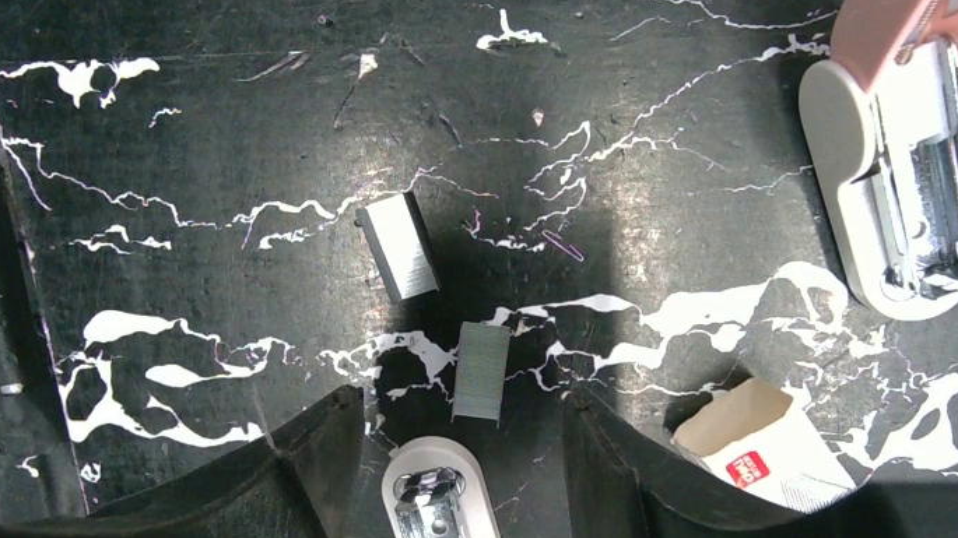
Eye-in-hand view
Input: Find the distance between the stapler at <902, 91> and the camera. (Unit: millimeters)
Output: Looks like 121 mm.
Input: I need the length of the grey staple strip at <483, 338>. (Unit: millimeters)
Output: Probably 25 mm.
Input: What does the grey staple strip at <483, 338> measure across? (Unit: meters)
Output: It measures about 0.012 m.
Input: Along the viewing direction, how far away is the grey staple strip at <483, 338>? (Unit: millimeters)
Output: 161 mm from the camera.
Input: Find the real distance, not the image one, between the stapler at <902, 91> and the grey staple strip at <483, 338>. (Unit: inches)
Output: ~4.2 in
